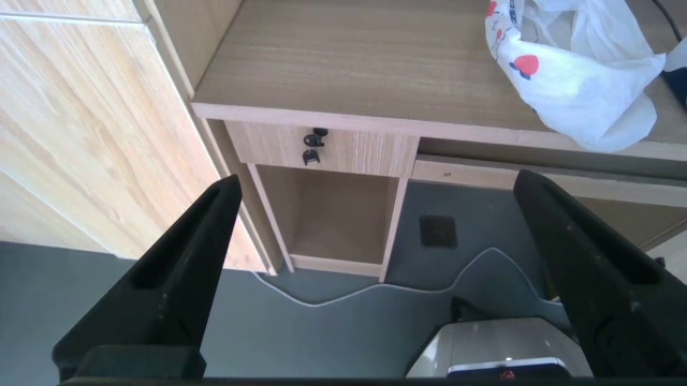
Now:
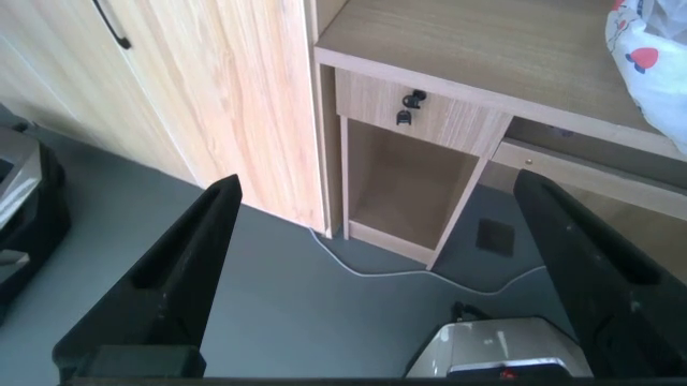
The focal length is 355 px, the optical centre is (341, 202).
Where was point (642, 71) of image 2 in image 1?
[528, 77]
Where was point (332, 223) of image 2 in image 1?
[272, 261]
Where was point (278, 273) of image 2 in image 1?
[227, 328]
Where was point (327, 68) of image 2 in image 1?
[215, 121]
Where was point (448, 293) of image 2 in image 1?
[410, 300]
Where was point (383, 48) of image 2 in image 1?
[269, 90]
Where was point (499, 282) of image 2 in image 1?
[451, 276]
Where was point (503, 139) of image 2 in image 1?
[417, 158]
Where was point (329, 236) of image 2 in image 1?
[273, 273]
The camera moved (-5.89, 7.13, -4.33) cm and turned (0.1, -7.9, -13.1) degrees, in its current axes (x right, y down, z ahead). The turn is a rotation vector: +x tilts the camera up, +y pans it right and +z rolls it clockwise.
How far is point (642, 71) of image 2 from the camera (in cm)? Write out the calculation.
In image 1: (528, 77)
Lens distortion: small
With the camera's turn undone = (528, 77) rotated by (-0.1, 7.9, 13.1) degrees = (622, 122)
Shift in y = 122 - 71 = 51 px
Pixels from centre = 122 - 202 = -80 px
Depth = (focal length * move down - pixels from centre * move ahead) / shift = (355 * 7.13 - (-80) * (-4.33)) / 51 = (2531.15 - 346.4) / 51 = 2184.75 / 51 = 42.8 cm
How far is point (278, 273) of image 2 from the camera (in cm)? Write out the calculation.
In image 1: (227, 328)
Lens distortion: small
With the camera's turn undone = (227, 328) rotated by (-0.1, 7.9, 13.1) degrees = (254, 301)
Shift in y = 301 - 273 = 28 px
Pixels from centre = 301 - 202 = 99 px
Depth = (focal length * move down - pixels from centre * move ahead) / shift = (355 * 7.13 - 99 * (-4.33)) / 28 = (2531.15 - (-428.67)) / 28 = 2959.82 / 28 = 105.7 cm
